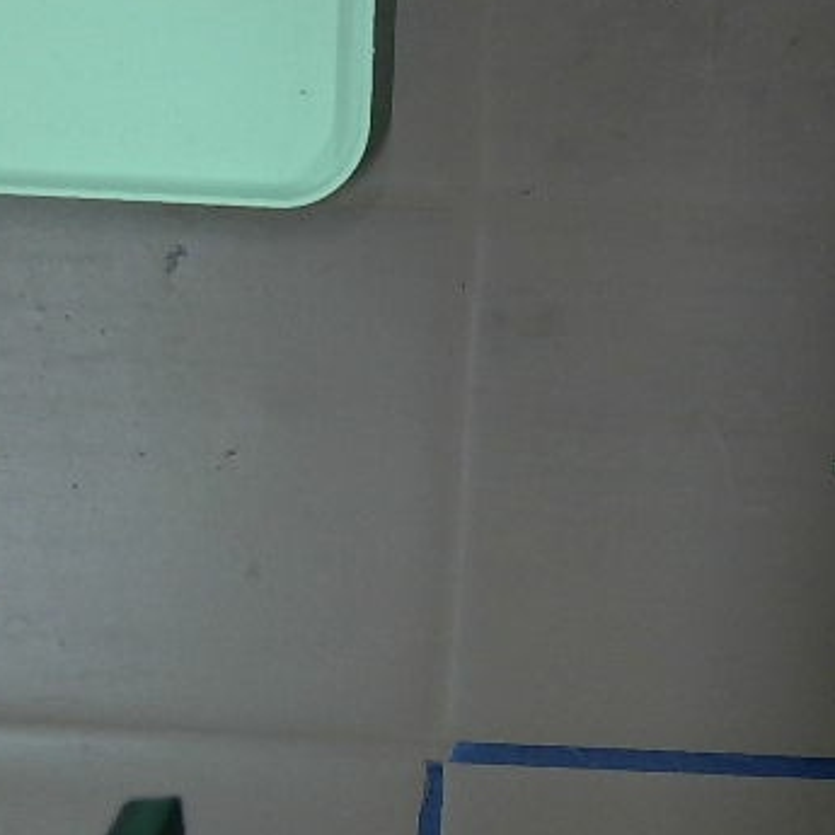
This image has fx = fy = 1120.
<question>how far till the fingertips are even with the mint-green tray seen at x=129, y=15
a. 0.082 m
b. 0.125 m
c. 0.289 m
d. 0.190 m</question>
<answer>c</answer>
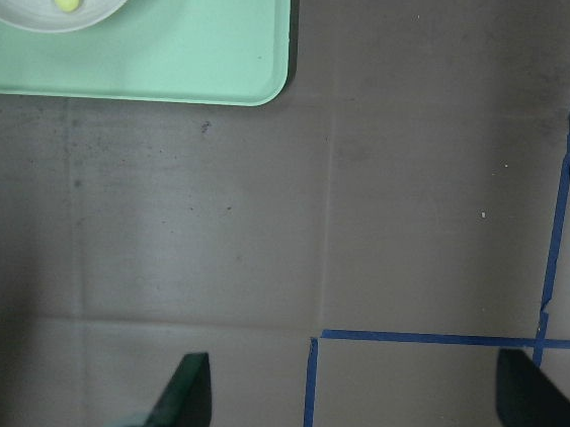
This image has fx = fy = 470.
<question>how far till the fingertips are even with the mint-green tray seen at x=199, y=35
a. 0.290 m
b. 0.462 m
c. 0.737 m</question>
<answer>a</answer>
